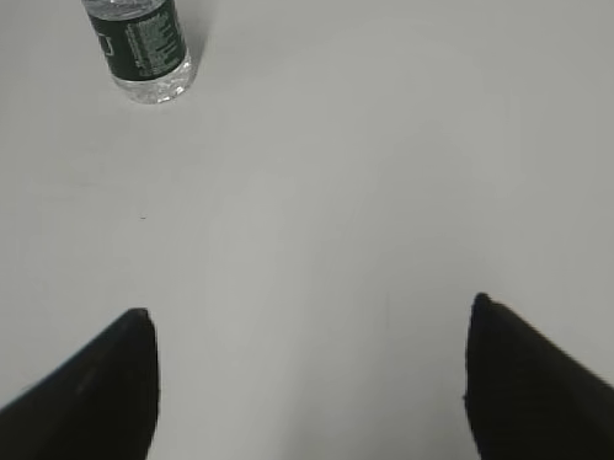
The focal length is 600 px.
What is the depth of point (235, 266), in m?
0.382
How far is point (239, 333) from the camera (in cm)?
35.6
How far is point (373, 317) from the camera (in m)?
0.361
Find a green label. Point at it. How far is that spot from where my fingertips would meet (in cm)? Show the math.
Where the fingertips would meet: pixel (312, 336), depth ~ 12.1 cm
Green label: pixel (144, 47), depth ~ 42.4 cm
Forward = object depth - fingertip depth = 42.4 - 12.1 = 30.3 cm
Right of the fingertips ~ -12.0 cm
Down from the fingertips ~ -13.9 cm
Total distance = sqrt(forward**2 + right**2 + down**2) = sqrt(30.3**2 + (-12.0)**2 + (-13.9)**2) = 35.4 cm
